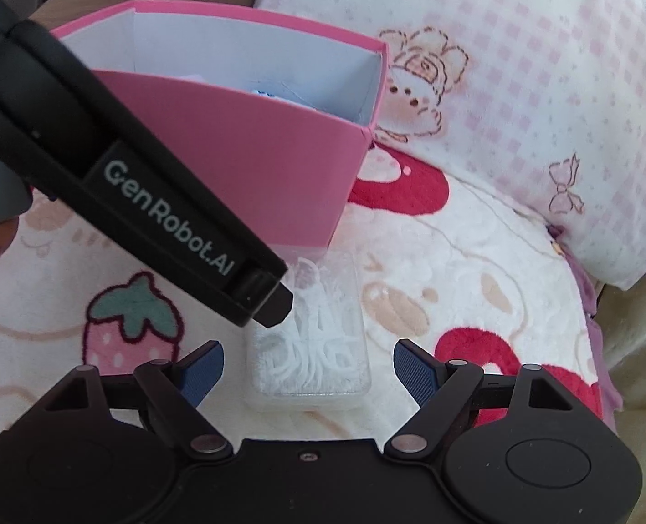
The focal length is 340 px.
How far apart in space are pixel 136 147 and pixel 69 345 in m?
0.16

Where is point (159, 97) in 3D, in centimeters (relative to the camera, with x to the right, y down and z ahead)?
(-7.8, -8.1, 13.8)

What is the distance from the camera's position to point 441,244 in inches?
10.57

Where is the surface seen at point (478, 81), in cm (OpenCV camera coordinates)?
(15.9, -18.3, 28.4)

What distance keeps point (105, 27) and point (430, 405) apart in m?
0.40

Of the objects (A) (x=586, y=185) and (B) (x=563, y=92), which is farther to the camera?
(A) (x=586, y=185)

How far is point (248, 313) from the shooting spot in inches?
3.34

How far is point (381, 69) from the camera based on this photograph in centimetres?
23.3

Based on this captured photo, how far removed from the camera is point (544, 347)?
0.740 ft

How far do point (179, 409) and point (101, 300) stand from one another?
0.470ft

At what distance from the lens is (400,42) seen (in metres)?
0.28

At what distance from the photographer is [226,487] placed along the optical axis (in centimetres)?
4.5

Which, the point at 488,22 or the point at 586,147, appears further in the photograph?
the point at 586,147

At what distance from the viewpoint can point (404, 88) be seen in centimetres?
30.6

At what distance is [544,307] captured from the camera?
0.838 ft

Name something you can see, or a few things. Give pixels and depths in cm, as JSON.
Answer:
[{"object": "pink-checked pillow", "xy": [515, 68], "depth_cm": 26.5}]
